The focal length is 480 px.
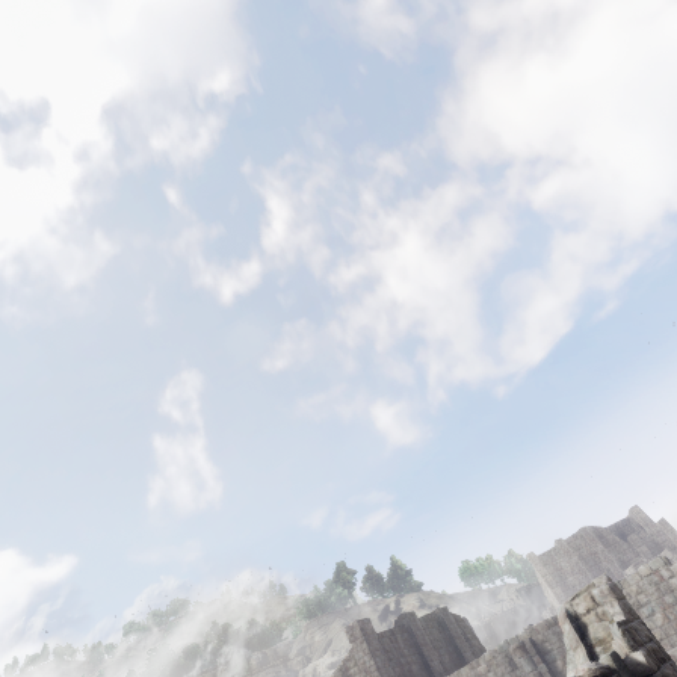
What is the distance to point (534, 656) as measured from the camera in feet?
72.7

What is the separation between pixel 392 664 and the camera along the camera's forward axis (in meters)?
29.4

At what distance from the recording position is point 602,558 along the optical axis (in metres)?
74.7

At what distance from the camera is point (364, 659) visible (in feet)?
93.9

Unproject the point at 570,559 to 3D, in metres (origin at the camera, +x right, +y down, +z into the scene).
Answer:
(35.89, 35.89, 75.55)

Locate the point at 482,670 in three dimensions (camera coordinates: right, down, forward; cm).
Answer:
(728, 1735, 2378)

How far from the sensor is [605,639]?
29.2 ft

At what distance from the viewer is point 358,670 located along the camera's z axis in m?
29.0

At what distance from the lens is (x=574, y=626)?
930 centimetres

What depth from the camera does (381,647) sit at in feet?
96.5

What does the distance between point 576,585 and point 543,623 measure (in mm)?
62734

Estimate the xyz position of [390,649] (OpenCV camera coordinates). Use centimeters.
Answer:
(330, 2093, 3030)

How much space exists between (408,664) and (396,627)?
2314mm

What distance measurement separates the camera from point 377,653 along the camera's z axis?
94.5 feet
